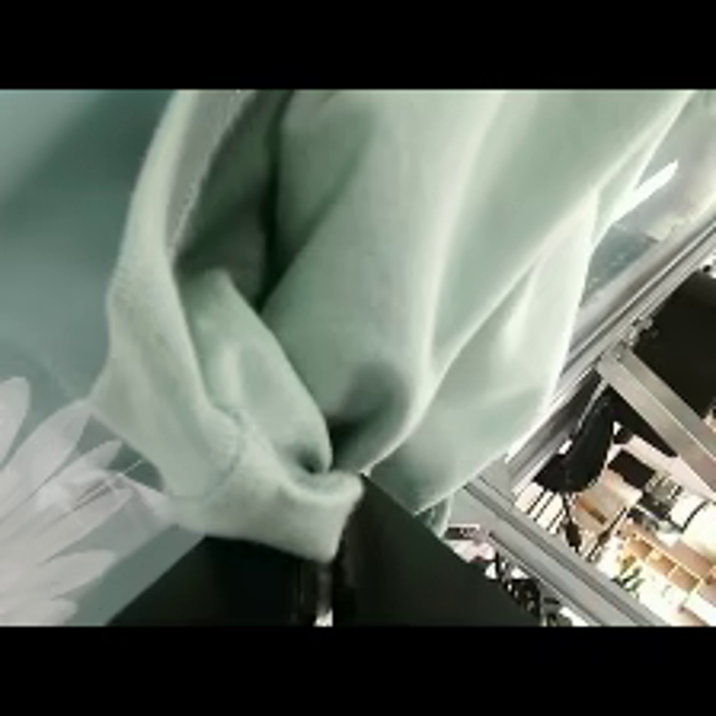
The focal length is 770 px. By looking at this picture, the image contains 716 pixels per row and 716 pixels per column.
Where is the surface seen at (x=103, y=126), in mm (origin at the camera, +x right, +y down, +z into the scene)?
(-38, -41, 128)

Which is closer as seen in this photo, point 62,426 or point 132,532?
point 62,426

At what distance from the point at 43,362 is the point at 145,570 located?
0.339ft

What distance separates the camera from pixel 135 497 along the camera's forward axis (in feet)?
0.67

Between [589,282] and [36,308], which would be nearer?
[36,308]

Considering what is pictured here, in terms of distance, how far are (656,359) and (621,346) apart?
0.04 metres

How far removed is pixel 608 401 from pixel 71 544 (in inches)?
18.67

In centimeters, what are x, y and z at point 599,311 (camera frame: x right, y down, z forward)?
(17.5, -3.9, 50.6)

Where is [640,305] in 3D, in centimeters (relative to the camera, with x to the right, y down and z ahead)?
(21.9, -4.6, 54.7)

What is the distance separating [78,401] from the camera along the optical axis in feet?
0.54

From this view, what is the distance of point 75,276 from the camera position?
0.14 meters

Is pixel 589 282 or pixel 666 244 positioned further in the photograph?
pixel 666 244

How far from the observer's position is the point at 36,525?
0.585ft

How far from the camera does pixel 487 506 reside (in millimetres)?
428

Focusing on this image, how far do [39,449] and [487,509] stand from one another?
308mm

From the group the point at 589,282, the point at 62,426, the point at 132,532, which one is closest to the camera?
the point at 62,426

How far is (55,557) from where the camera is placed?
0.632ft

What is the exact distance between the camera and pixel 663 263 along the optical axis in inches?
22.49

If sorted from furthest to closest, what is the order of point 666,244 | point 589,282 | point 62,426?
1. point 666,244
2. point 589,282
3. point 62,426

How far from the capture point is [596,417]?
58.9cm

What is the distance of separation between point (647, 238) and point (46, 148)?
44.7 cm

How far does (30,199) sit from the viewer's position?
125mm
